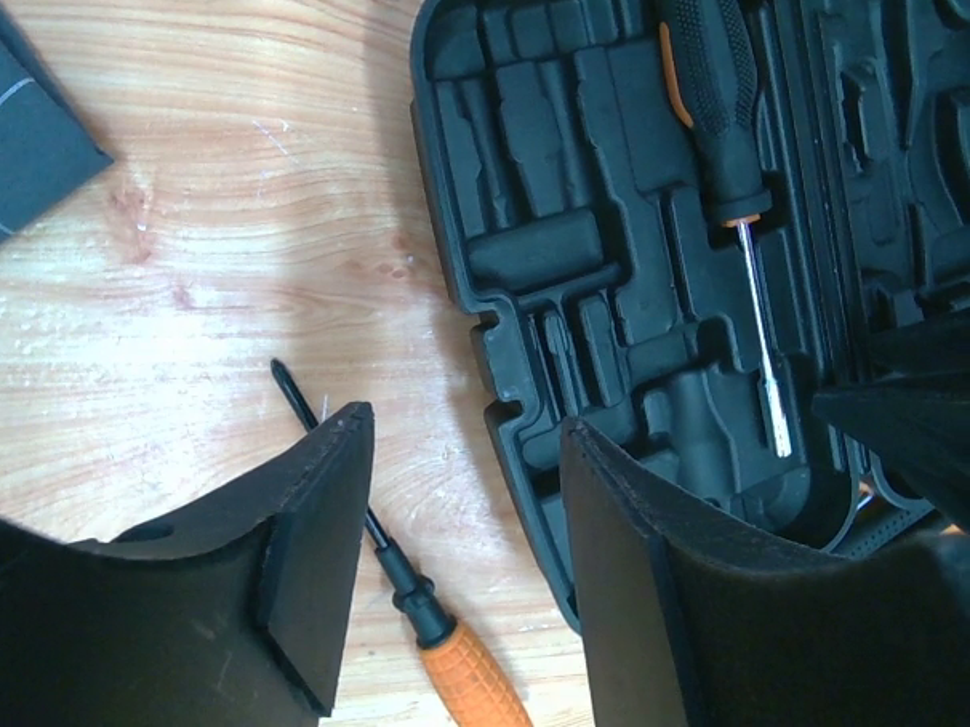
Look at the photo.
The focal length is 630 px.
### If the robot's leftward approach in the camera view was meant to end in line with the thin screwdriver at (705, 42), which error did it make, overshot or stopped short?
overshot

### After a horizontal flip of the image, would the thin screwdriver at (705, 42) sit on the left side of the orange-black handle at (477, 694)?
yes

